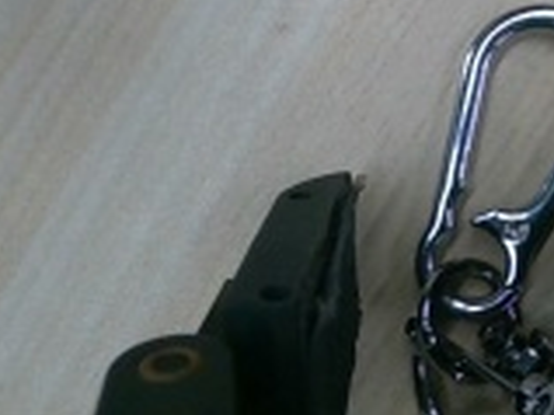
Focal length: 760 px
(1) Camera distance of point (88, 127)? In inches, please. Tell me briefly.
Solution: Roughly 4.9 inches from the viewpoint.
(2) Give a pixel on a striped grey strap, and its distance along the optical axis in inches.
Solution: I can't answer that: there isn't a striped grey strap in the photo.
